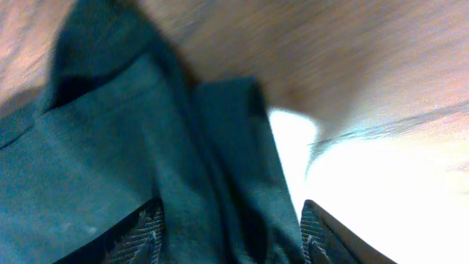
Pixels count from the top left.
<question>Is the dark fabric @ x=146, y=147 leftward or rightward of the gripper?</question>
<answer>left</answer>
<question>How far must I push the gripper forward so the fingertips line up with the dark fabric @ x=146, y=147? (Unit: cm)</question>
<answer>1.0</answer>
